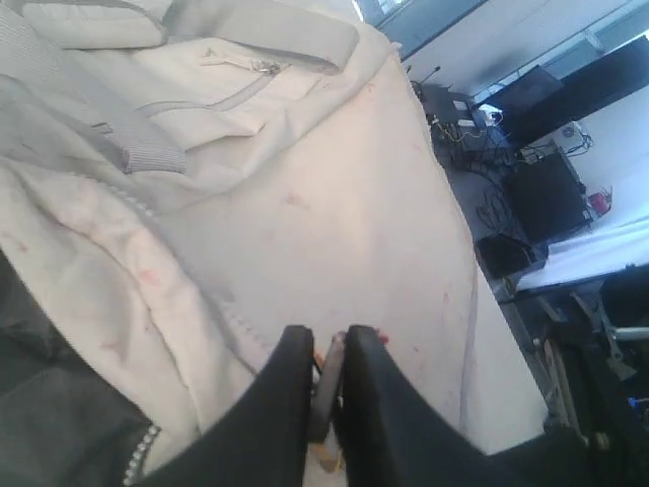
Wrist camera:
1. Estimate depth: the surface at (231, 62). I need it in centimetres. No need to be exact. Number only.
42
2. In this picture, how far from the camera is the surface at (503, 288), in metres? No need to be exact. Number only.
2.44
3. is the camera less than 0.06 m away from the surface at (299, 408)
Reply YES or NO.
NO
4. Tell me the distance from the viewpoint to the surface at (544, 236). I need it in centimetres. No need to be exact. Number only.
284
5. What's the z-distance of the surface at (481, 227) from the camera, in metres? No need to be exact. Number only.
2.56
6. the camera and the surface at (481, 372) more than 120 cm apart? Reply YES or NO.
NO
